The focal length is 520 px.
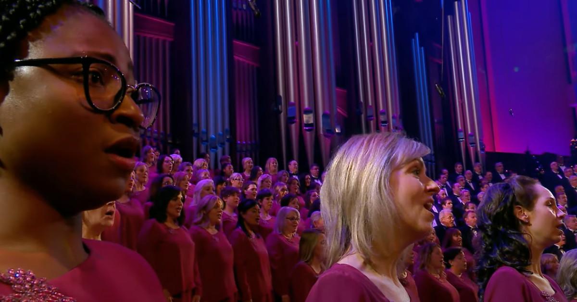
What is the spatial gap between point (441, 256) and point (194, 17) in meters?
5.61

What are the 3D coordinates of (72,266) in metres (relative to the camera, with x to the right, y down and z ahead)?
(-0.31, 0.16, 0.74)

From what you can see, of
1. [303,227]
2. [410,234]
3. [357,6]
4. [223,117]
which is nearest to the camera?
[410,234]

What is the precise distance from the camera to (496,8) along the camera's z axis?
1370 centimetres

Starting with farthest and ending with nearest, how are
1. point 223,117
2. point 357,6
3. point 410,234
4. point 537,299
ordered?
1. point 357,6
2. point 223,117
3. point 537,299
4. point 410,234

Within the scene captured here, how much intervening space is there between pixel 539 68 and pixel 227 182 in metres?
10.6

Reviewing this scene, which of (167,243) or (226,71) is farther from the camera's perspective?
(226,71)

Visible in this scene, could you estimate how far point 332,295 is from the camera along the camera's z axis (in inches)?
52.1

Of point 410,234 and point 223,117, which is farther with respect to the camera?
point 223,117

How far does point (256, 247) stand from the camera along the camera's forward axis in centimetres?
447

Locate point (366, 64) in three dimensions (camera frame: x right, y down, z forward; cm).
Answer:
(156, -172, 1042)

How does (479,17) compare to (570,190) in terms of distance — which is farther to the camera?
(479,17)

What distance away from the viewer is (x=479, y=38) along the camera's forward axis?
13.6m

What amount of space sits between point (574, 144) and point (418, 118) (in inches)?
126

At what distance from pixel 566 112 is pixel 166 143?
10514mm

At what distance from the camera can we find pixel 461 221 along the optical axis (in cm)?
673

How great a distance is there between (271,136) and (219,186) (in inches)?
139

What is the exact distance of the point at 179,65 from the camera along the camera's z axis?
814 centimetres

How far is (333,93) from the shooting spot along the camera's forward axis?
921cm

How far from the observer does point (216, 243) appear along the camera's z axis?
4.13m

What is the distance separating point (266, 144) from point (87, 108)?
829 cm

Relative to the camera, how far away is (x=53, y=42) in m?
0.69

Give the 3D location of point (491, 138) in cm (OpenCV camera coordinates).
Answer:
(517, -31, 1330)
